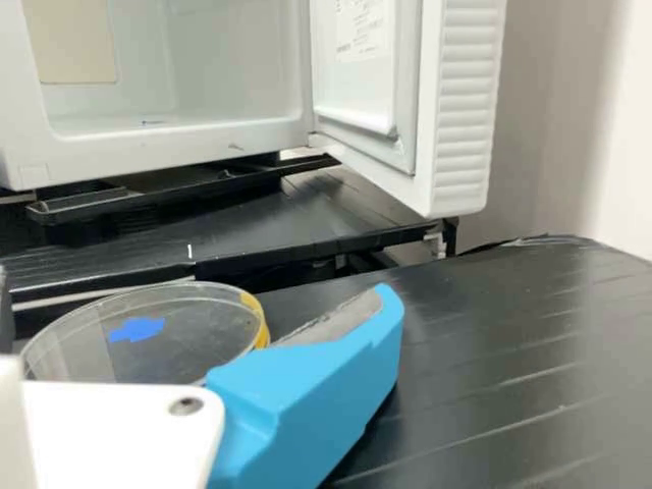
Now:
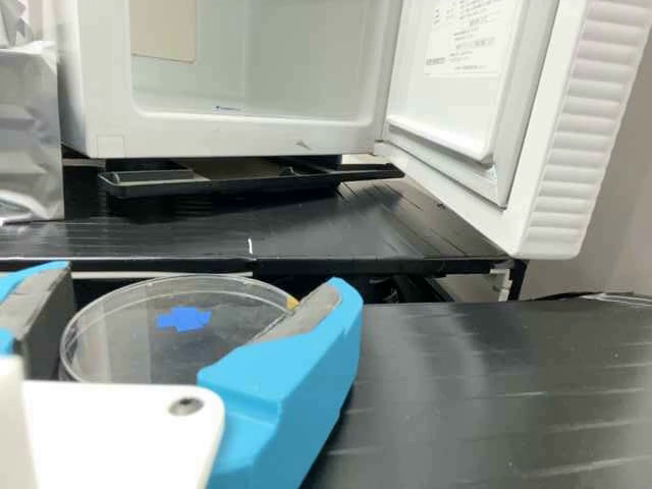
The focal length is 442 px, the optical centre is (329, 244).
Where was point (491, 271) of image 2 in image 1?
[425, 237]
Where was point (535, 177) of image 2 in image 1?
[431, 142]
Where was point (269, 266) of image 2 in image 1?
[210, 267]
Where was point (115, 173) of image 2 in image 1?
[43, 202]
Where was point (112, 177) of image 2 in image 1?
[40, 206]
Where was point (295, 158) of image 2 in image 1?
[232, 161]
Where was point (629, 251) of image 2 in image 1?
[543, 197]
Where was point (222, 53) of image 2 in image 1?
[145, 69]
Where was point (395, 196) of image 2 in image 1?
[337, 184]
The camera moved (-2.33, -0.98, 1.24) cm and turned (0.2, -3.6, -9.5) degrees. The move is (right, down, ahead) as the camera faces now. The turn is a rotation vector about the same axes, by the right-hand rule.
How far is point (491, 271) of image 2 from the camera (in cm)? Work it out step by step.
Same point in image 1: (425, 237)
Lens distortion: small
Without the rotation = (425, 237) rotated by (-0.2, 3.6, 9.5) degrees = (454, 257)
Shift in x = 454 - 491 = -37 px
Pixels from centre = 454 - 329 = 125 px
Depth = (focal length * move right - pixels from centre * move ahead) / shift = (442 * (-2.33) - 125 * 1.24) / (-37) = (-1029.86 - 155) / (-37) = -1184.86 / (-37) = 32.0 cm
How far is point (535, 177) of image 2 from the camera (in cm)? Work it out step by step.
Same point in image 1: (431, 142)
Lens distortion: small
Without the rotation = (431, 142) rotated by (-0.2, 3.6, 9.5) degrees = (476, 163)
Shift in x = 476 - 535 = -59 px
Pixels from centre = 476 - 329 = 147 px
Depth = (focal length * move right - pixels from centre * move ahead) / shift = (442 * (-2.33) - 147 * 1.24) / (-59) = (-1029.86 - 182.28) / (-59) = -1212.14 / (-59) = 20.5 cm
